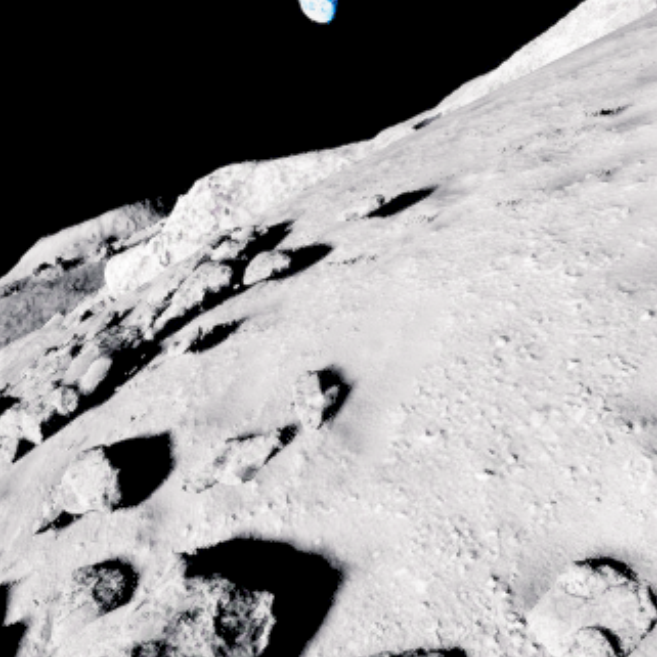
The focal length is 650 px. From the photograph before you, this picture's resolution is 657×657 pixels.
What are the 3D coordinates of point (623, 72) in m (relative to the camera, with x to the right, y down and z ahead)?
(3.59, -3.18, 8.50)

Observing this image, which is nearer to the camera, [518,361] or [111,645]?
[111,645]

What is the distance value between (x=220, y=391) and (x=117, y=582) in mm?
2277

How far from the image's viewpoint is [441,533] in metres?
4.02

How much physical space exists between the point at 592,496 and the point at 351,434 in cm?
191

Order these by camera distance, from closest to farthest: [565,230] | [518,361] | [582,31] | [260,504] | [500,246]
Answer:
[518,361], [260,504], [565,230], [500,246], [582,31]

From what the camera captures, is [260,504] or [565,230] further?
[565,230]

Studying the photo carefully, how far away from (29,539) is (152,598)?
11.7ft

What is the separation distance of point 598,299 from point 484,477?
156 cm

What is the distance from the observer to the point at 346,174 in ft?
44.2

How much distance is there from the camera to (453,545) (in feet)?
12.8

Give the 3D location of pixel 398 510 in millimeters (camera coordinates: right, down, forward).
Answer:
(425, 1171, 4316)

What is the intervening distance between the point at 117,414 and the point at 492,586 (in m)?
5.86

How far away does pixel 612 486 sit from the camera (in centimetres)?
367

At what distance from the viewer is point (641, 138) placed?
6.47 m

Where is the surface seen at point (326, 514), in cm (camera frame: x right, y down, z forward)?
(-4, 130, 462)

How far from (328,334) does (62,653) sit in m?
3.53

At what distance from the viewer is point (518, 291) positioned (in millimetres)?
5319

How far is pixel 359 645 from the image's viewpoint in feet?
12.2

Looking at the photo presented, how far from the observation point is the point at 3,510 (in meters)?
8.08

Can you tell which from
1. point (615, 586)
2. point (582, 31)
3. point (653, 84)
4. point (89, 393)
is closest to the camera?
point (615, 586)

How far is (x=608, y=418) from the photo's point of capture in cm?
400
